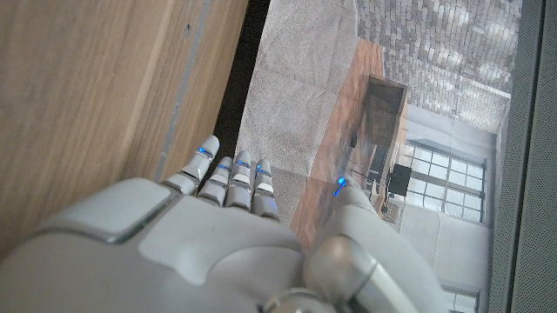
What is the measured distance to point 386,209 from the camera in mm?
524

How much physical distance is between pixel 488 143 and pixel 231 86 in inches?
30.56

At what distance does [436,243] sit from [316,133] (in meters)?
0.445

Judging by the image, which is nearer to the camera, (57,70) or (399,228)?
(57,70)

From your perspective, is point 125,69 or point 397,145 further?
point 397,145

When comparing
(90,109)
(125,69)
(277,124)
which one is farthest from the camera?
(277,124)

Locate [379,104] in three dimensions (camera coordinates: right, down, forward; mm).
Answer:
(293, -145, 537)

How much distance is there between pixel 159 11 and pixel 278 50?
1.231 ft

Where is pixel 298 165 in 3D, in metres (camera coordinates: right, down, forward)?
(0.062, 0.010, 0.494)

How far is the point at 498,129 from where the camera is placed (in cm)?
59.0

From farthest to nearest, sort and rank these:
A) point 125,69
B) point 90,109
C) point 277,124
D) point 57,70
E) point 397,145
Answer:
point 397,145
point 277,124
point 125,69
point 90,109
point 57,70

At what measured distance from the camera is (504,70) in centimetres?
60.5

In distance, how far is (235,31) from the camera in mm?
467

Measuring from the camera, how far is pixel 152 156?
0.746 ft

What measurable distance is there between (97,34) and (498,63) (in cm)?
96.5

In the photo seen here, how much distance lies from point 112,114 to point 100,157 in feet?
0.107

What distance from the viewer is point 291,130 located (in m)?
0.497

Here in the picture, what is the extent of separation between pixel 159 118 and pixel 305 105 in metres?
0.367

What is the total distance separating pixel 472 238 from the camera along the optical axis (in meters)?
0.557

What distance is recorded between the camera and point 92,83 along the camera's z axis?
0.418 feet

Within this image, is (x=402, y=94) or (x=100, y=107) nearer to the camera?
(x=100, y=107)

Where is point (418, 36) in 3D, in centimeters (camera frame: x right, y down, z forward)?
(42.0, -33.7, 56.5)

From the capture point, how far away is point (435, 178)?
0.550 metres
